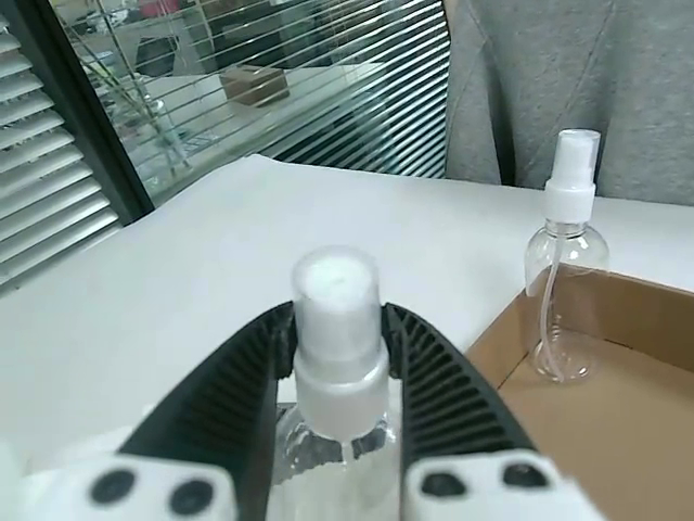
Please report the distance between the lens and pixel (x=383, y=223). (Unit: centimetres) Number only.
54.1

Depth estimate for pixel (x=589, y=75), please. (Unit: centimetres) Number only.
42.0

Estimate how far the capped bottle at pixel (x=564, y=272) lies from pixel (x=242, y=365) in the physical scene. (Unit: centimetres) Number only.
21.4

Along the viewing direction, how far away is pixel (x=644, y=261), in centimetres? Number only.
39.0

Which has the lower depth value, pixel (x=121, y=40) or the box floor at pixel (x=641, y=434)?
box floor at pixel (x=641, y=434)

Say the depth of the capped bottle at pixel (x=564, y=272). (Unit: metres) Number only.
0.269

